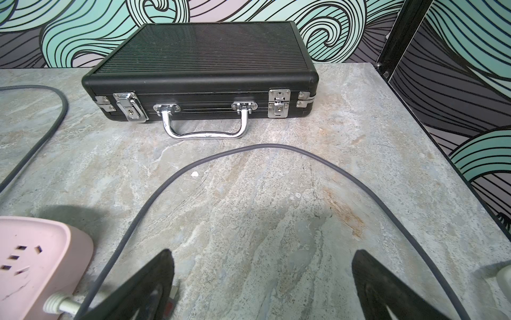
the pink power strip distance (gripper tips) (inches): 6.2
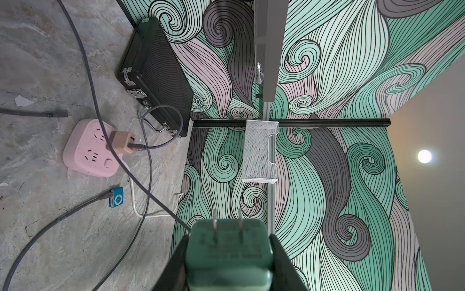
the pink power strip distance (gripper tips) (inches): 13.3
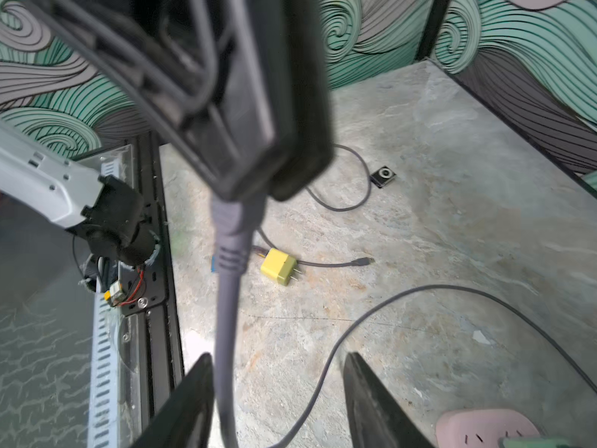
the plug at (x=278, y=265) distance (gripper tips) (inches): 12.0
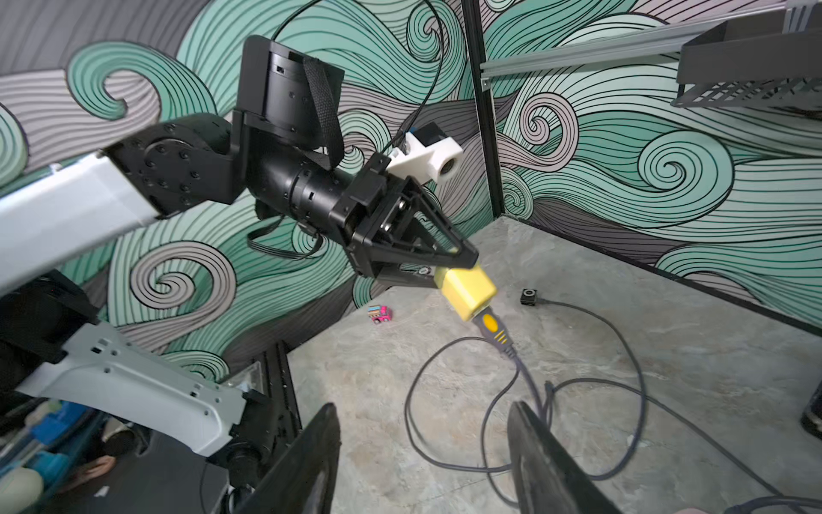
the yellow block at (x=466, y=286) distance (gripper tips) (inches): 4.9
